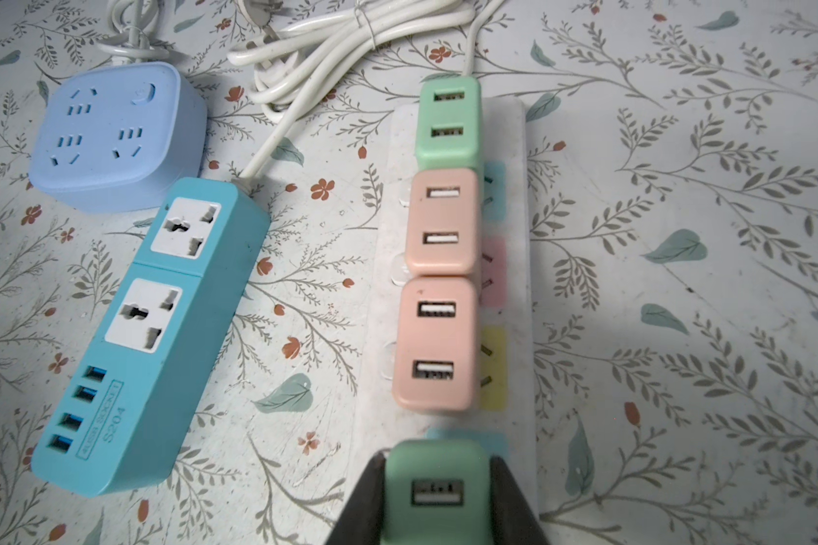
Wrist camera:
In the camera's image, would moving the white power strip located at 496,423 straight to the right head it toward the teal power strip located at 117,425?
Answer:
no
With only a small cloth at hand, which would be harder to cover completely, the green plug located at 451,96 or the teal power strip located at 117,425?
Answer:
the teal power strip
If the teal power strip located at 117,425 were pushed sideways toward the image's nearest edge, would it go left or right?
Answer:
left
